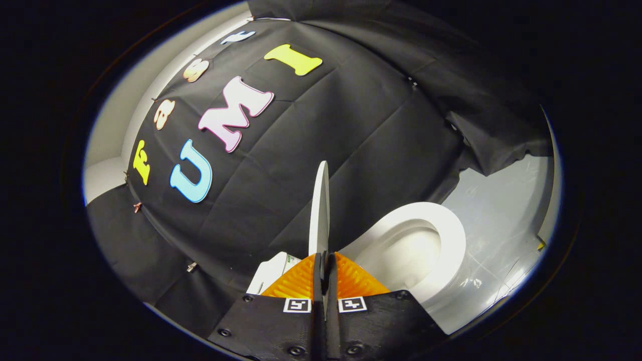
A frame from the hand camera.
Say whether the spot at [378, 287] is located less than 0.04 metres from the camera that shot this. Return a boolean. false
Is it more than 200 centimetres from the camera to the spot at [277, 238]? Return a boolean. false
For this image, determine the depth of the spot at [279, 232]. 72.0 centimetres
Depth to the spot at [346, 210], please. 71.7 centimetres
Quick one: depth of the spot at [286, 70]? 56.5 centimetres
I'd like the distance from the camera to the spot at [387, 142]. 66.3 centimetres
